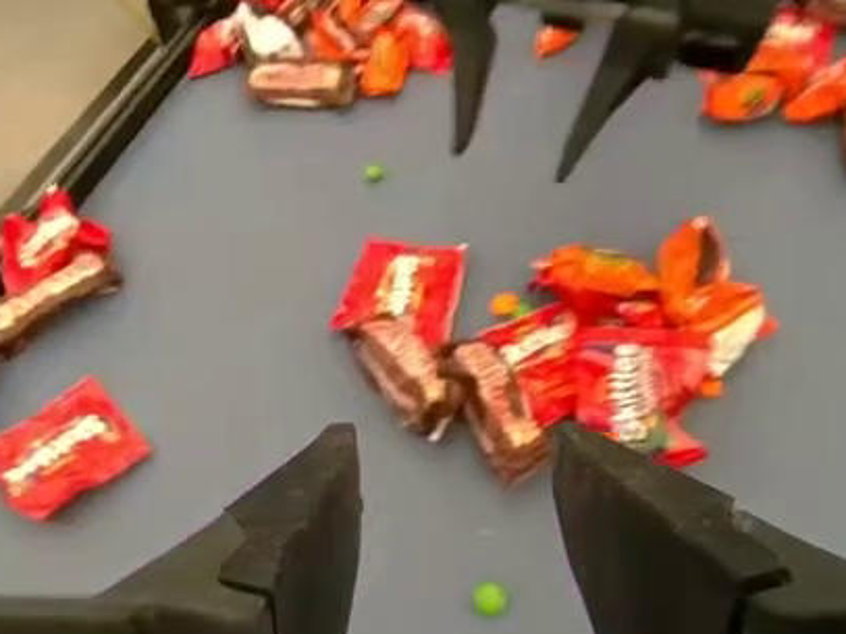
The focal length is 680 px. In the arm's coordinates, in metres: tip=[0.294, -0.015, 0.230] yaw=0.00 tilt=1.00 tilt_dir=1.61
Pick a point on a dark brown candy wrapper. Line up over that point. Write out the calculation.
Dark brown candy wrapper: pixel (499, 414)
Going straight down, the gripper lands: below the image
Error right in the image ≈ 0.031 m
Error up in the image ≈ 0.137 m
Image right, in the arm's axes = (cos(yaw), sin(yaw)) = (cos(0.00), sin(0.00)) = (1.000, 0.000)
Image up, in the arm's axes = (-sin(yaw), cos(yaw)) = (0.000, 1.000)
Move = error right · image right + error up · image up = 0.031 · (1.000, 0.000) + 0.137 · (0.000, 1.000) = (0.031, 0.137) m
Goal = tip + move = (0.294, -0.015) + (0.031, 0.137) = (0.325, 0.122) m
Length of the move = √(0.031² + 0.137²) = 0.140 m
Lined up already (within 0.02 m)? 0.140 ≥ 0.02, so no
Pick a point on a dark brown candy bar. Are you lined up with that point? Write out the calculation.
Dark brown candy bar: pixel (15, 312)
Going straight down, the gripper lands: below the image
Error right in the image ≈ -0.276 m
Error up in the image ≈ 0.234 m
Image right, in the arm's axes = (cos(yaw), sin(yaw)) = (cos(0.00), sin(0.00)) = (1.000, 0.000)
Image up, in the arm's axes = (-sin(yaw), cos(yaw)) = (0.000, 1.000)
Move = error right · image right + error up · image up = -0.276 · (1.000, 0.000) + 0.234 · (0.000, 1.000) = (-0.276, 0.234) m
Goal = tip + move = (0.294, -0.015) + (-0.276, 0.234) = (0.018, 0.219) m
Length of the move = √((-0.276)² + 0.234²) = 0.362 m
Lined up (within 0.02 m)? 0.362 ≥ 0.02, so no
